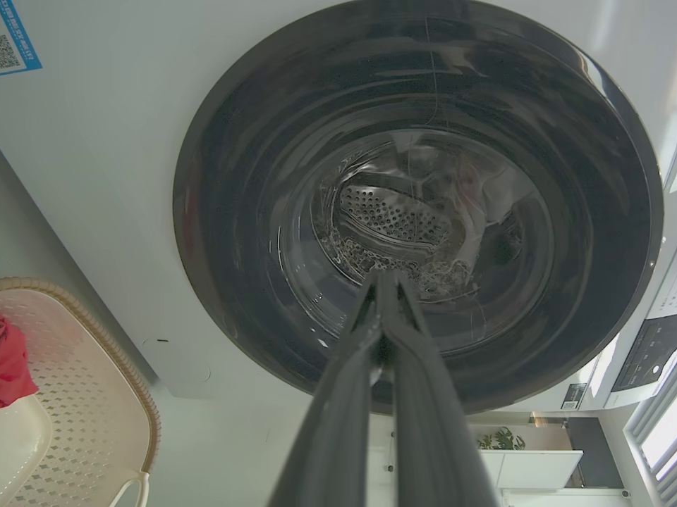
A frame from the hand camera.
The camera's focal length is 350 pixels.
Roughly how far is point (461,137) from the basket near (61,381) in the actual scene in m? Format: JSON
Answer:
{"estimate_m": 0.521}
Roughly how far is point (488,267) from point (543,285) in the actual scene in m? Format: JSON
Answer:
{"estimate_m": 0.065}
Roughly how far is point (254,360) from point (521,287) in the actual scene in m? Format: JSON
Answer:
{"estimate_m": 0.350}
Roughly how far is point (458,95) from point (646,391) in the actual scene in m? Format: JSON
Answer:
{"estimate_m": 0.507}
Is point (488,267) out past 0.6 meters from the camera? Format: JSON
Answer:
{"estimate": false}
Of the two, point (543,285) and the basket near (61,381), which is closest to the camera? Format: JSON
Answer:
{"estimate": "point (543,285)"}
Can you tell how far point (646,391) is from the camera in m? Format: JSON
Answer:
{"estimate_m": 0.433}
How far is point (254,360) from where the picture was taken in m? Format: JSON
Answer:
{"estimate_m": 0.469}
